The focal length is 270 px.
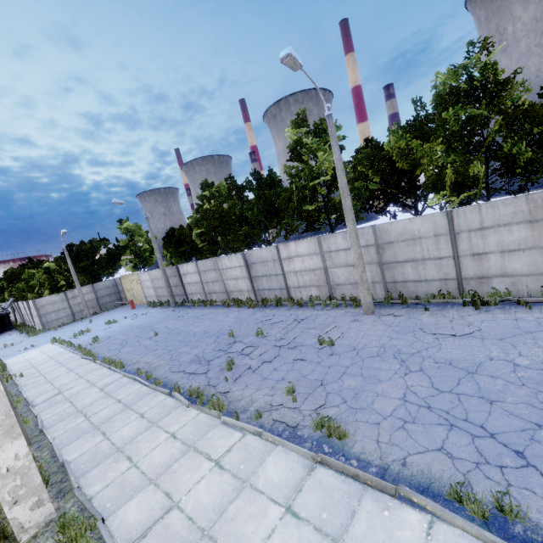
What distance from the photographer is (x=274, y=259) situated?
17.2 metres

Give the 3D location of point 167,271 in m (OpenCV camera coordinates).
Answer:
(-9.98, -0.04, 26.08)

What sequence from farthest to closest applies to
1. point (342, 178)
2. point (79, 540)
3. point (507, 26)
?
point (507, 26), point (342, 178), point (79, 540)

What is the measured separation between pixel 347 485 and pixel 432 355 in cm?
477

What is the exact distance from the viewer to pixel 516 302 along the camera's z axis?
980 cm

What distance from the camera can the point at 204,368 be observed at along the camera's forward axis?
10750 millimetres

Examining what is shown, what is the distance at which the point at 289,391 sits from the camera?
25.3 ft

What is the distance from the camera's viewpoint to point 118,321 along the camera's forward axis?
995 inches

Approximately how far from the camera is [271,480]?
17.0ft

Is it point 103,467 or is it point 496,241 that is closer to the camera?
point 103,467

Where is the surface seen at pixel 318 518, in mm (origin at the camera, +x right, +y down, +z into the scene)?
(754, 3960, 4348)

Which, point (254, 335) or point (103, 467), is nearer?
point (103, 467)

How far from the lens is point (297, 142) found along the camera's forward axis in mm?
17000

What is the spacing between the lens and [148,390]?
400 inches

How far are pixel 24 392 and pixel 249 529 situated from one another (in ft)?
48.4

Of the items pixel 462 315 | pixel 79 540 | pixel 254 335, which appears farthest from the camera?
pixel 254 335

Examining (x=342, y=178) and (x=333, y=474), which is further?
(x=342, y=178)

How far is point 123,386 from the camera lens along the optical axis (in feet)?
36.4

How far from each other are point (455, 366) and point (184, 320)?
1667 centimetres

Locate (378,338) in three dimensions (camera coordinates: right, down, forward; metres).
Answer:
(3.83, 2.41, 9.69)

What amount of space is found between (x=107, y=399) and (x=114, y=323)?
1666cm

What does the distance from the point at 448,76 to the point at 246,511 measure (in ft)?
55.3

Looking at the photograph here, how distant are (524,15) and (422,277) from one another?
74843 mm
